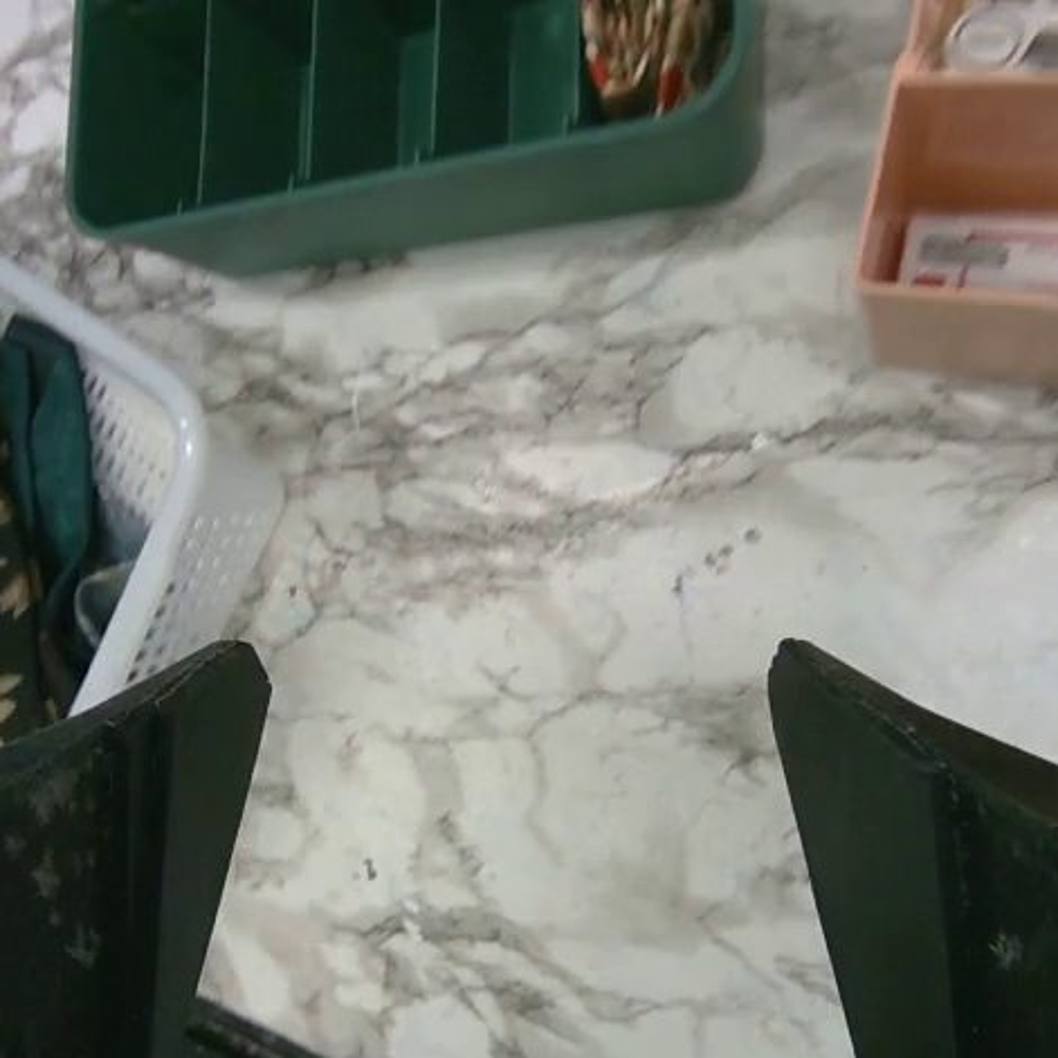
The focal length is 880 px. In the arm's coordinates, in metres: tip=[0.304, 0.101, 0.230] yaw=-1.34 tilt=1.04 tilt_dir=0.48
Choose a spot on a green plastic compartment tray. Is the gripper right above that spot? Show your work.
Green plastic compartment tray: at (257, 135)
Going straight down, the gripper lands at: (753, 652)
Gap right in the picture ≈ -0.211 m
Gap up in the picture ≈ 0.246 m
Picture right, in the arm's axes = (cos(yaw), sin(yaw)) = (cos(-1.34), sin(-1.34)) = (0.229, -0.973)
Picture up, in the arm's axes = (-sin(yaw), cos(yaw)) = (0.973, 0.229)
Move = gap right * picture right + gap up * picture up = -0.211 * (0.229, -0.973) + 0.246 * (0.973, 0.229) = (0.191, 0.262) m
Goal = tip + move = (0.304, 0.101) + (0.191, 0.262) = (0.495, 0.363) m
Distance to move = sqrt(0.191^2 + 0.262^2) = 0.324 m
Lined up (within 0.02 m)? 0.324 >= 0.02, so no
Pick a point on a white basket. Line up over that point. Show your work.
White basket: at (203, 499)
Going straight down, the gripper lands at: (753, 652)
Gap right in the picture ≈ -0.193 m
Gap up in the picture ≈ 0.063 m
Picture right, in the arm's axes = (cos(yaw), sin(yaw)) = (cos(-1.34), sin(-1.34)) = (0.229, -0.973)
Picture up, in the arm's axes = (-sin(yaw), cos(yaw)) = (0.973, 0.229)
Move = gap right * picture right + gap up * picture up = -0.193 * (0.229, -0.973) + 0.063 * (0.973, 0.229) = (0.017, 0.202) m
Goal = tip + move = (0.304, 0.101) + (0.017, 0.202) = (0.321, 0.303) m
Distance to move = sqrt(0.017^2 + 0.202^2) = 0.203 m
Lined up before the move (within 0.02 m)? 0.203 >= 0.02, so no
